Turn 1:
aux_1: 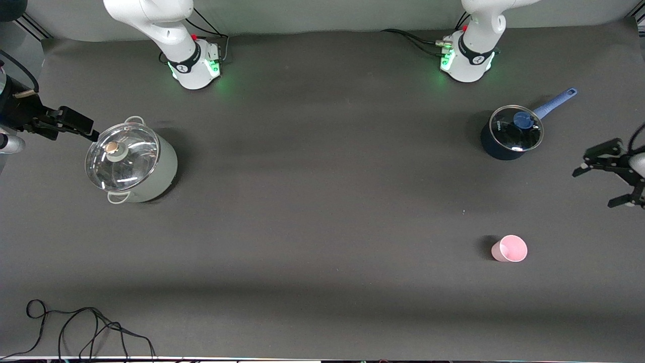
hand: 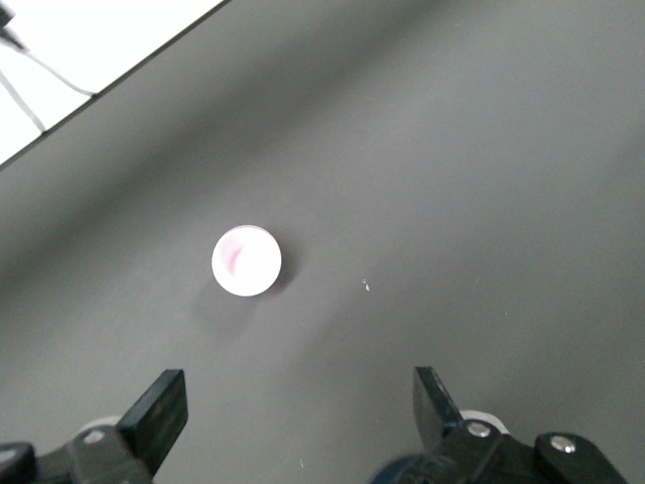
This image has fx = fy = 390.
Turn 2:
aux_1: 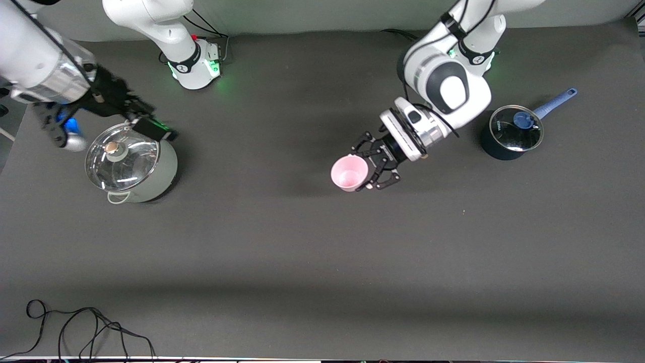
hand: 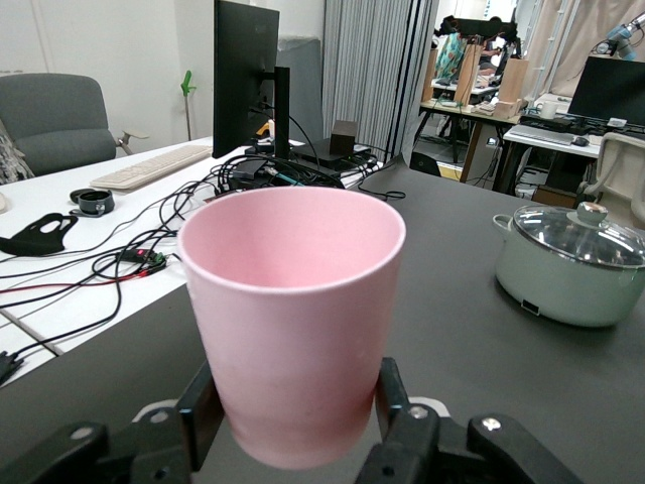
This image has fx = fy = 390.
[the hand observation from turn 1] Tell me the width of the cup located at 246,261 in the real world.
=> About 7.8 centimeters, judging by the image.
